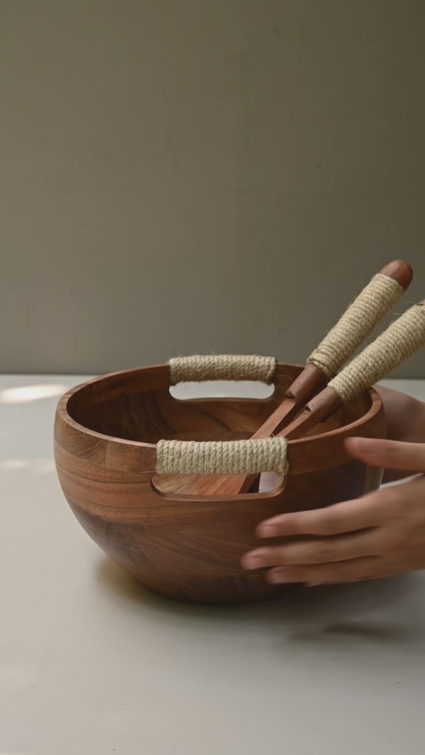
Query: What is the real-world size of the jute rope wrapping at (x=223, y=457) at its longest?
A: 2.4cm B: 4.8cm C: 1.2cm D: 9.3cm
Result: D: 9.3cm
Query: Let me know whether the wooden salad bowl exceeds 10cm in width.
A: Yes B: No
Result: A: Yes
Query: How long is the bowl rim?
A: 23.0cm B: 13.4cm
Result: A: 23.0cm
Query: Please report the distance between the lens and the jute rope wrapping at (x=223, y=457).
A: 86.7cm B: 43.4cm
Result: A: 86.7cm
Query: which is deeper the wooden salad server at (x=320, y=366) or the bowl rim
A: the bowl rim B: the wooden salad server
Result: B: the wooden salad server
